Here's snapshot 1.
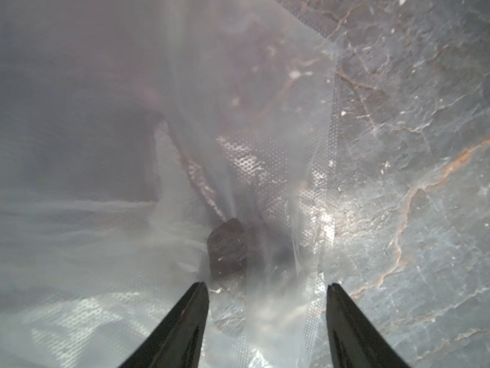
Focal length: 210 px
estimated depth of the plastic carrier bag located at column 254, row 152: 10.6 centimeters
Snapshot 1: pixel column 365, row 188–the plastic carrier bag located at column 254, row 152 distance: 6.5 centimeters
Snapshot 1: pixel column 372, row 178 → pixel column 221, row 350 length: 13.0 centimeters
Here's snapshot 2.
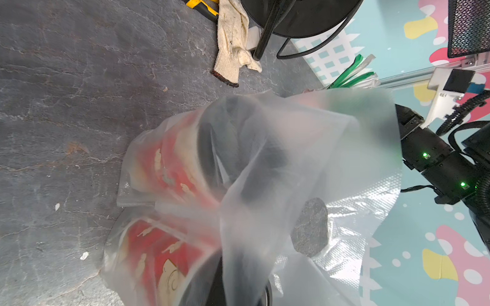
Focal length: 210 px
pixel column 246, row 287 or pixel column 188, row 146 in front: pixel column 246, row 287
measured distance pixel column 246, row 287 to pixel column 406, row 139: 39.4 centimeters
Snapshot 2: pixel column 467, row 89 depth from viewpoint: 33.4 centimeters
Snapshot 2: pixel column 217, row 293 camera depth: 7.1 centimeters
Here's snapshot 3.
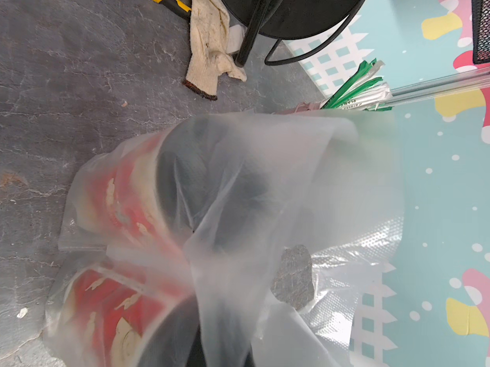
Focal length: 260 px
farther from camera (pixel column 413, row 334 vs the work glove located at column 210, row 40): pixel column 413, row 334
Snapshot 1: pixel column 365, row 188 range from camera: 10.9 centimeters
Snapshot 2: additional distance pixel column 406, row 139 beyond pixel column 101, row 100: 11.9 centimeters
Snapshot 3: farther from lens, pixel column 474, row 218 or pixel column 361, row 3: pixel column 474, row 218
